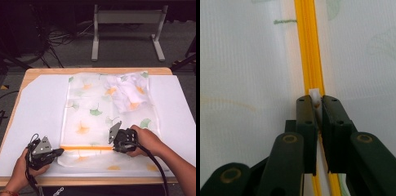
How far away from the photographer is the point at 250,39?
0.12 metres

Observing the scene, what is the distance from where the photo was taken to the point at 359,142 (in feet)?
0.21

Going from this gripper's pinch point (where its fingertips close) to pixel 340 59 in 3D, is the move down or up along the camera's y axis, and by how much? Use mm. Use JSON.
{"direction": "up", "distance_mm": 32}

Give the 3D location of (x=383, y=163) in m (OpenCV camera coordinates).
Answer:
(0.027, 0.021, 0.055)

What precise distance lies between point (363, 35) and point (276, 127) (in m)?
0.09

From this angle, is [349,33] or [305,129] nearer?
[305,129]

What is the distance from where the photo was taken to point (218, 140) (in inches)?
4.66

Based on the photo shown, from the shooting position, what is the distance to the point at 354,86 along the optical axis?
125mm

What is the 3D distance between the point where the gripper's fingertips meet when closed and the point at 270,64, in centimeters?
4.2

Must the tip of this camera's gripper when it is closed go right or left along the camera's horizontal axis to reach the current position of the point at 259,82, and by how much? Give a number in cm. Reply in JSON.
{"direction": "left", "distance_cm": 3.7}

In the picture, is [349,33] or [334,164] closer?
[334,164]

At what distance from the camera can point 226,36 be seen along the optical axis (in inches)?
4.63

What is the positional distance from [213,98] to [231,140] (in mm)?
31

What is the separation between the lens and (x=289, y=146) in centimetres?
6.3

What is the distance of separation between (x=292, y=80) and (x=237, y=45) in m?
0.05

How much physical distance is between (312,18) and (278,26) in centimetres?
2.7

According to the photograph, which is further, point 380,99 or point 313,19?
point 380,99

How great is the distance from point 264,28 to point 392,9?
9.3 centimetres

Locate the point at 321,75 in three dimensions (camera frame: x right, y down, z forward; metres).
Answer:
(0.014, -0.013, 0.106)

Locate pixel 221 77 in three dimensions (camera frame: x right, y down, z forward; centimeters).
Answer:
(-5.0, -1.4, 11.8)

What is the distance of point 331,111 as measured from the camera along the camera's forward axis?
0.268 ft

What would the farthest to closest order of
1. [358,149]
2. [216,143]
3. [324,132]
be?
[216,143], [324,132], [358,149]

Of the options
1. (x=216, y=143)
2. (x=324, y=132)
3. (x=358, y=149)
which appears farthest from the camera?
(x=216, y=143)

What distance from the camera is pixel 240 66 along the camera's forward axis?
11.8 cm

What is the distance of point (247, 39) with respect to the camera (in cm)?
11.8

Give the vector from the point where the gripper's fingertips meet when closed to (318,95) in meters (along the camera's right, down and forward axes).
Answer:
(0.000, -0.008, -0.015)

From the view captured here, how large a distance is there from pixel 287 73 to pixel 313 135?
0.04 m
